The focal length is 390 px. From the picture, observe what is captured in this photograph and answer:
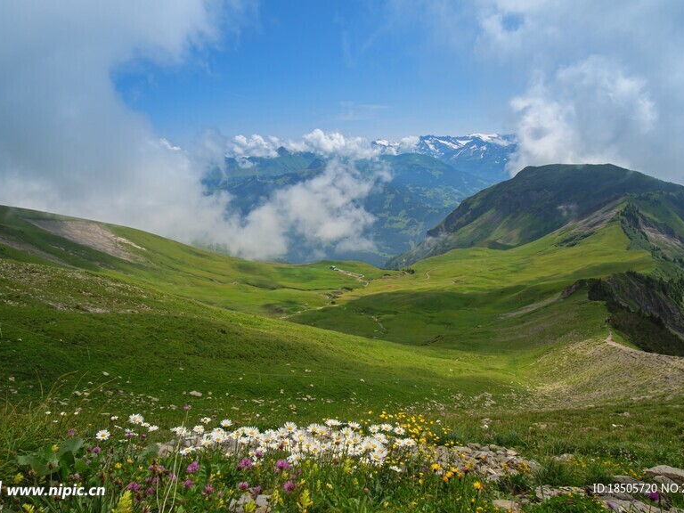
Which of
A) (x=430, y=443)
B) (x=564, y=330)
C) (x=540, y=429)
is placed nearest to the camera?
(x=430, y=443)

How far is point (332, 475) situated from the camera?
4.94m

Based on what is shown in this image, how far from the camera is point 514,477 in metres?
6.36

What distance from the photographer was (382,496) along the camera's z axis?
483 cm

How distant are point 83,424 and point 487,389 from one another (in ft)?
112

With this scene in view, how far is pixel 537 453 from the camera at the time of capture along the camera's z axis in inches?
359

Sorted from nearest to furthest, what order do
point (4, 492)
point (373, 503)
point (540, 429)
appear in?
point (4, 492) < point (373, 503) < point (540, 429)

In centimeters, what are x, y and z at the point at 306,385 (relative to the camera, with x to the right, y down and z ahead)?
(-221, 868, 2669)

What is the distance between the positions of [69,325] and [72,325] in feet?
0.48

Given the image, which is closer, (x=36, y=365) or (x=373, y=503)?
(x=373, y=503)

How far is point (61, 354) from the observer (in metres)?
23.6

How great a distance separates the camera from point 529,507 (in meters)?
5.07

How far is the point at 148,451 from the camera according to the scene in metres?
4.88

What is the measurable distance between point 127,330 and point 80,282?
15.4m

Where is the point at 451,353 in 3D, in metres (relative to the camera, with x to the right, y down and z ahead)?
(16.88, 14.81, 58.74)

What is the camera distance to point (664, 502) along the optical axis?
544 centimetres

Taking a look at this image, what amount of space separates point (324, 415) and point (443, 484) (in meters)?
17.1

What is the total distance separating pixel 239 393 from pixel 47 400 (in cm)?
1921

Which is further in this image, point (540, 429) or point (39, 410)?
point (540, 429)

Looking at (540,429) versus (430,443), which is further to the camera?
(540,429)

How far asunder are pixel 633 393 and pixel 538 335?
1468 inches

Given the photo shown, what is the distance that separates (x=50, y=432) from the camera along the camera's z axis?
16.7 feet

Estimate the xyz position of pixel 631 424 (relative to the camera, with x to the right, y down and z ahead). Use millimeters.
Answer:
(11814, 6839, 15033)
